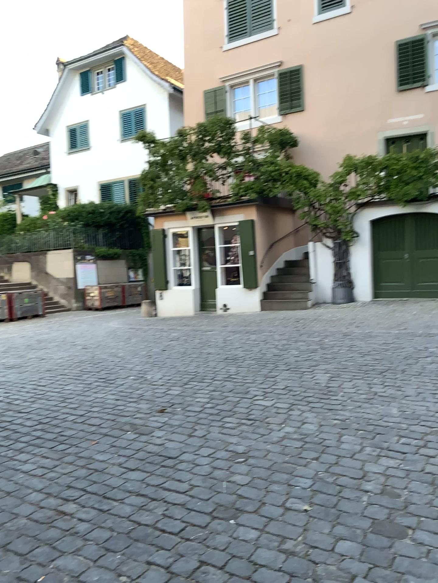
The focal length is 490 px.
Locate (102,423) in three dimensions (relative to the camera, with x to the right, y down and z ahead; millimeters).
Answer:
(-983, 1182, 4141)

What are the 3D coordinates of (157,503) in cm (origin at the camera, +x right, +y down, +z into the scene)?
(-34, 122, 272)

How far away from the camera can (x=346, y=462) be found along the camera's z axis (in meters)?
3.08

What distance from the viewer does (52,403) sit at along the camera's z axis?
16.0 feet

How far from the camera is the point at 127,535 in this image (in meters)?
2.44

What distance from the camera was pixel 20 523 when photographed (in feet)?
8.55

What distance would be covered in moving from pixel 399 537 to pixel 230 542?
0.80m

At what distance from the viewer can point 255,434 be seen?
3.64 meters

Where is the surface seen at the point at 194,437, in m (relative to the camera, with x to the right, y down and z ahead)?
(-0.18, 1.16, 3.69)

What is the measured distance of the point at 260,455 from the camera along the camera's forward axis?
10.7 feet

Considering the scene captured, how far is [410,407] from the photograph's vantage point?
399 centimetres

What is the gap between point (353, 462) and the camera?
308 cm

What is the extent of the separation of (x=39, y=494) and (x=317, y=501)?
5.38 ft

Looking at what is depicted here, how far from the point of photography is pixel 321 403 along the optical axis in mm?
4277
